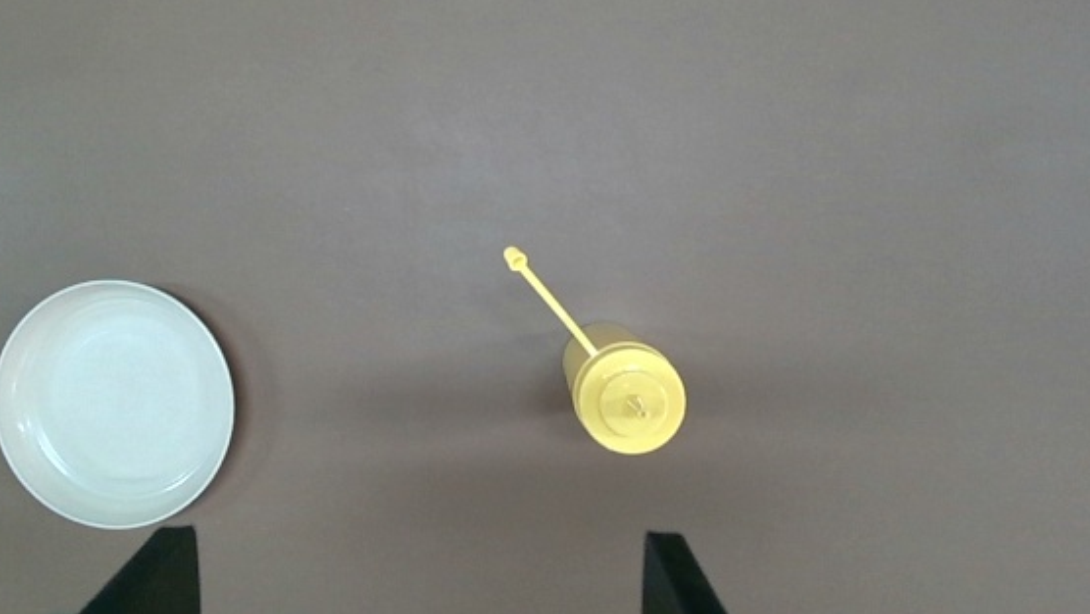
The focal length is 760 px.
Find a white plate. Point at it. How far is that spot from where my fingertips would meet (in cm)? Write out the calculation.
Where the fingertips would meet: at (427, 550), depth: about 16.4 cm
White plate: at (112, 387), depth: about 61.4 cm
Ahead = object depth - fingertip depth = 61.4 - 16.4 = 45.0 cm
Right of the fingertips: about -28.6 cm
Down from the fingertips: about 3.2 cm
Straight-line distance = sqrt(ahead^2 + right^2 + down^2) = sqrt(45.0^2 + (-28.6)^2 + 3.2^2) = 53.4 cm
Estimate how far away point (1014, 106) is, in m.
0.575
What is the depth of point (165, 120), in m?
0.613
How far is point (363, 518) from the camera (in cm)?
61.1
